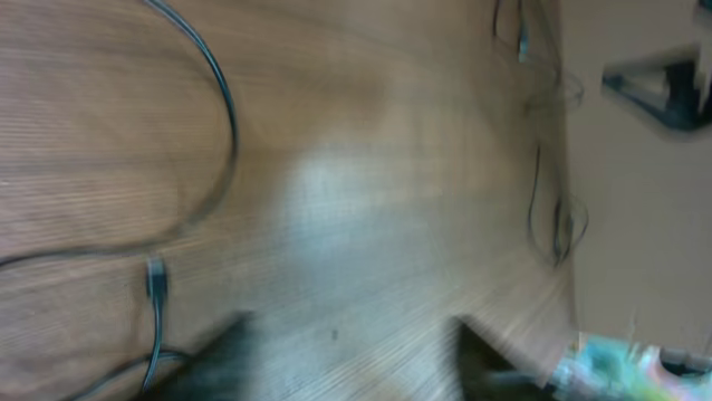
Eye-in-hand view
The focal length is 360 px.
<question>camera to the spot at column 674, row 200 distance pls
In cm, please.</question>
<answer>It's about 67.1 centimeters away.</answer>
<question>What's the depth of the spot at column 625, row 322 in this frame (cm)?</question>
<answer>Looks like 74.8 centimeters.</answer>
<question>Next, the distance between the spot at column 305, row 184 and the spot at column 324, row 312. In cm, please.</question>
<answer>I'd say 10.3 centimeters.</answer>
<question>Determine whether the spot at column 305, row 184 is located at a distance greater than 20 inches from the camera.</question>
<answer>no</answer>
